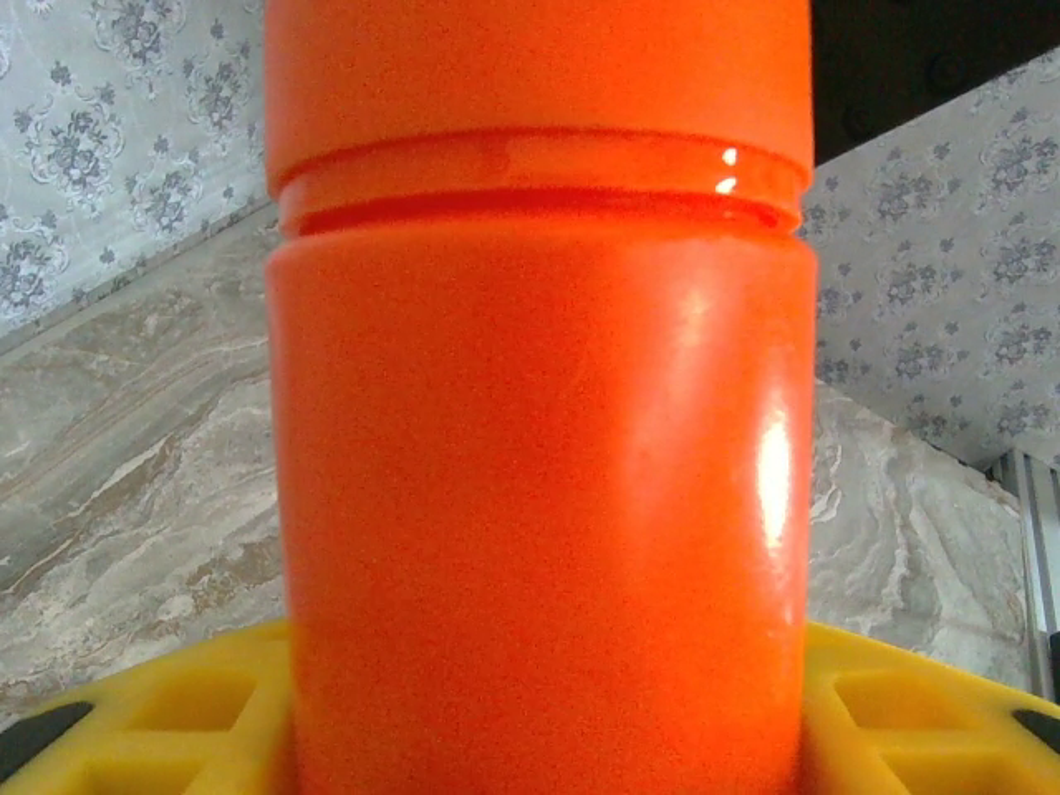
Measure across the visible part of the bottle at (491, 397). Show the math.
Actual span ≈ 4.8 cm
Edge pixels: (274, 397), (814, 397)
Apparent span = 814 - 274 = 540 px
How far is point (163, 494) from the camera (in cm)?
37.7
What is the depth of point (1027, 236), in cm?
55.2
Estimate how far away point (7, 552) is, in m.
0.333
